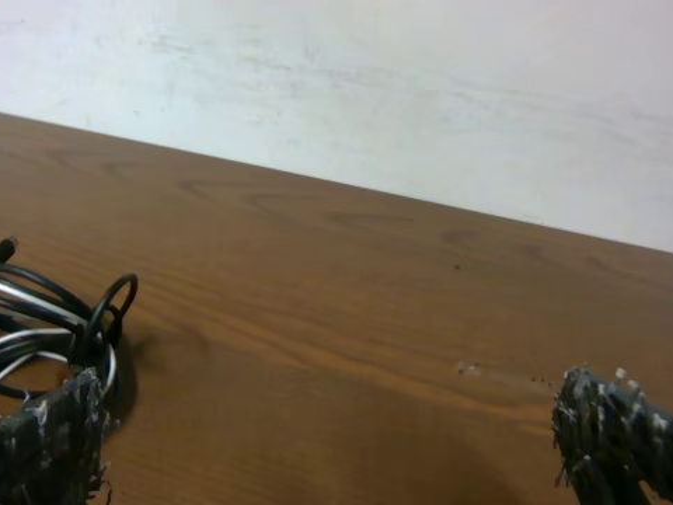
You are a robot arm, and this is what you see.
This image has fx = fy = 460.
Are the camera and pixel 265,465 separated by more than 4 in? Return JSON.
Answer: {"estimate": true}
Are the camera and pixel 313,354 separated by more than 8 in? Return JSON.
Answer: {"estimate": true}
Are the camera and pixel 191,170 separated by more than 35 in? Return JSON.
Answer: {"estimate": false}
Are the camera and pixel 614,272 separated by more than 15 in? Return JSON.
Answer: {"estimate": true}
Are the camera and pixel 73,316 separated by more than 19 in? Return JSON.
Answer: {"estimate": false}
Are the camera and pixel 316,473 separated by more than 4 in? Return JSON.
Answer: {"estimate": true}
